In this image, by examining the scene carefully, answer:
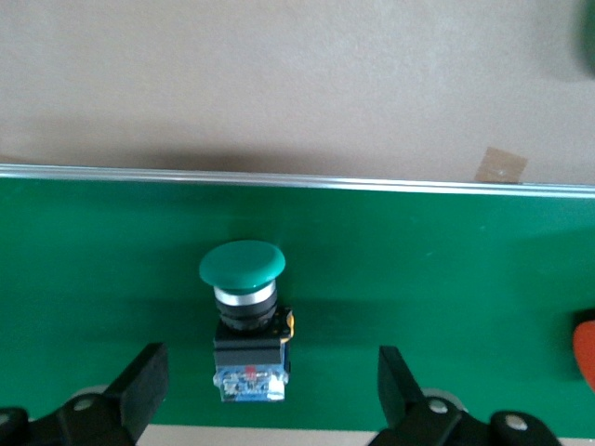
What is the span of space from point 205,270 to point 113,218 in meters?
0.053

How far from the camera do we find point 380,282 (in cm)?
18.5

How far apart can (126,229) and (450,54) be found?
0.209 metres

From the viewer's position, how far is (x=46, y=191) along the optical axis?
16.8 centimetres

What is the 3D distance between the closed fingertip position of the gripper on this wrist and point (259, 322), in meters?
0.017

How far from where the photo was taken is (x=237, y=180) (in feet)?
0.554

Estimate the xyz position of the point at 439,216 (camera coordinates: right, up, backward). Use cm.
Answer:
(6.8, 0.4, -17.4)

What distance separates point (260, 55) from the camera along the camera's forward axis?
0.217 meters

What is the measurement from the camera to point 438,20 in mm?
210

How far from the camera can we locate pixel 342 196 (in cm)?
17.1

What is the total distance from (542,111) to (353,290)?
169mm

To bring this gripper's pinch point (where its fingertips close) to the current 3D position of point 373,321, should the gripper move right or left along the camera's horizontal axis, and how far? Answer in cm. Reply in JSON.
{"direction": "right", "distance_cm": 5.0}

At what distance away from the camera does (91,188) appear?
0.551 ft

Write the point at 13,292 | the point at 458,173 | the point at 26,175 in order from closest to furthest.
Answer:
the point at 26,175, the point at 13,292, the point at 458,173

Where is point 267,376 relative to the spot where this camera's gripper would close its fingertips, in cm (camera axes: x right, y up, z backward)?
(-0.5, -1.4, -1.0)

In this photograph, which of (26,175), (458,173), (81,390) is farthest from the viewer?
(458,173)

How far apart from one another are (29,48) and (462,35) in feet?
0.856

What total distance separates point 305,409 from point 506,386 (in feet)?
0.380

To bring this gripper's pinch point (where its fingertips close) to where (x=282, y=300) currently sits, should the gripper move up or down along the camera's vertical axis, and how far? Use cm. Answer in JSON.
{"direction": "up", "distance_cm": 2.0}

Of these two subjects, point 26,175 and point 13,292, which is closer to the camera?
point 26,175

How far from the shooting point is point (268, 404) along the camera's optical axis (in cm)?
21.0

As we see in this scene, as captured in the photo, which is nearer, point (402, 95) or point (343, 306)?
point (343, 306)

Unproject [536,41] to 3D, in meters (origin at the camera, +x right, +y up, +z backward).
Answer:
(0.142, 0.109, -0.213)

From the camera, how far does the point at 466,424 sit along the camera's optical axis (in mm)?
101

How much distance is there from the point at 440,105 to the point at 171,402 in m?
0.245

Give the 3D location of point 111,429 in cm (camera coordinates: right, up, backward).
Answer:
(-4.9, -5.3, -9.2)
